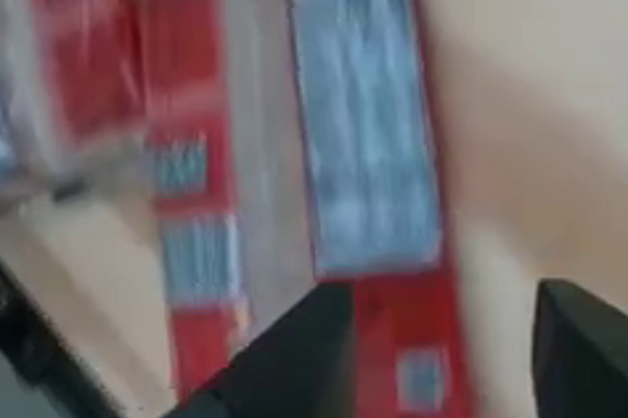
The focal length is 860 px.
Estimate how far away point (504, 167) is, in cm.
22.6
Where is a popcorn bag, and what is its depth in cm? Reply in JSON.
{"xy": [276, 152], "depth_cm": 26.6}
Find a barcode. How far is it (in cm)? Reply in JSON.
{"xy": [200, 242], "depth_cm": 27.6}
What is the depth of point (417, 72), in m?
0.240
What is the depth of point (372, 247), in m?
0.240
